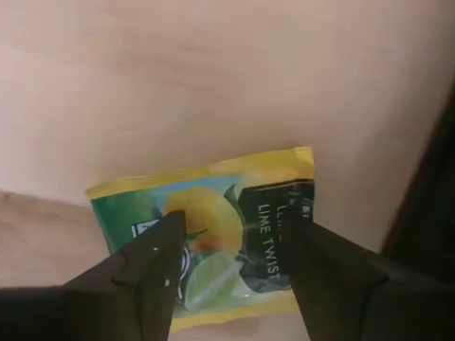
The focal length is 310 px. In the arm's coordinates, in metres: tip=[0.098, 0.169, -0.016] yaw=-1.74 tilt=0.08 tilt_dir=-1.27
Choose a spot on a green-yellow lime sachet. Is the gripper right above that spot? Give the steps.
Green-yellow lime sachet: pixel (217, 223)
Going straight down, the gripper lands at: (234, 224)
Error right in the image: about -0.007 m
Error up in the image: about 0.003 m
Image right, in the arm's axes = (cos(yaw), sin(yaw)) = (cos(-1.74), sin(-1.74)) = (-0.168, -0.986)
Image up, in the arm's axes = (-sin(yaw), cos(yaw)) = (0.986, -0.168)
Move = error right * image right + error up * image up = -0.007 * (-0.168, -0.986) + 0.003 * (0.986, -0.168) = (0.004, 0.006) m
Target = tip + move = (0.098, 0.169) + (0.004, 0.006) = (0.102, 0.175) m
Length of the move = sqrt(0.004^2 + 0.006^2) = 0.007 m
Lined up (within 0.02 m)? 0.007 < 0.02, so yes
